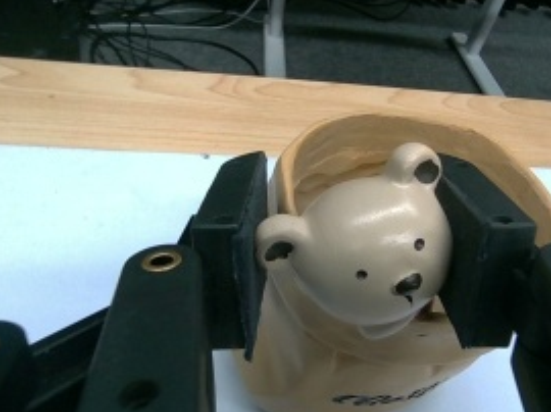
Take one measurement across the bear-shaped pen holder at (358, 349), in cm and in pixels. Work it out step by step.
Real size ≈ 7.6 cm
Edges: (385, 410), (429, 123)
Apparent size = √((429 − 385)² + (410 − 123)²) = 290 px
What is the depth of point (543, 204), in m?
0.111
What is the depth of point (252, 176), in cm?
9.4
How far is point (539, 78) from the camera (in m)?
1.659
